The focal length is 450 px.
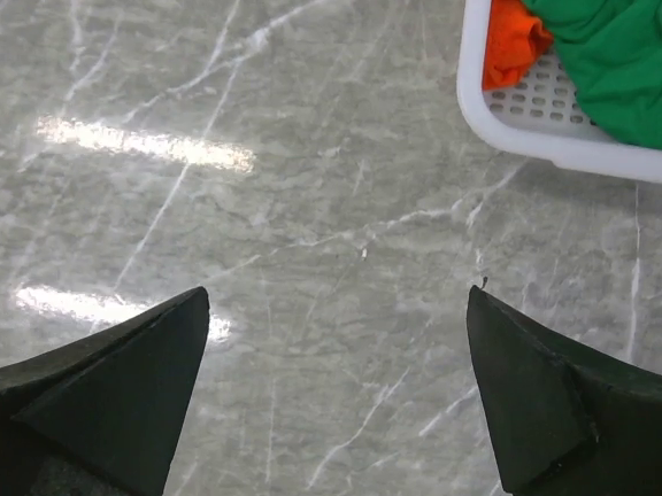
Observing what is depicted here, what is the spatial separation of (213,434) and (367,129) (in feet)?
0.908

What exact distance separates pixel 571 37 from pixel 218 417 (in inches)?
15.34

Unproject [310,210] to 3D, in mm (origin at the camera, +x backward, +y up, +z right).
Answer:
(-358, 30, -16)

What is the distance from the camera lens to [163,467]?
118 millimetres

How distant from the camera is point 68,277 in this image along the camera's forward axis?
36.9cm

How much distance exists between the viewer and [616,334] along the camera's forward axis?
1.174 feet

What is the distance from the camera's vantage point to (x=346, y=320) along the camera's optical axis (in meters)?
0.364

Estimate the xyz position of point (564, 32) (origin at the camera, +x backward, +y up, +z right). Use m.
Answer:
(-0.298, 0.148, 0.160)

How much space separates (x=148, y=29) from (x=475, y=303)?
339mm

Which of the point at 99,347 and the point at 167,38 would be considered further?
the point at 167,38

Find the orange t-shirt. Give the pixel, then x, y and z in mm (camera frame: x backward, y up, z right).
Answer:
[509,33], at (-291, 142, 118)

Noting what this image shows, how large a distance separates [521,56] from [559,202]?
0.119 m

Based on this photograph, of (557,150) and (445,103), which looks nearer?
(557,150)

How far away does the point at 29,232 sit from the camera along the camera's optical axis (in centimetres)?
36.7

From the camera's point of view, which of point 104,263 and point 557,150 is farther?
point 104,263

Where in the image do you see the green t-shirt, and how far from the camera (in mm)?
(631,51), 300 mm

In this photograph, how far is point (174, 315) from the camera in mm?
124

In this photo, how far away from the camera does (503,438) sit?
4.39 inches

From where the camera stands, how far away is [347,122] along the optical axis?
352 millimetres
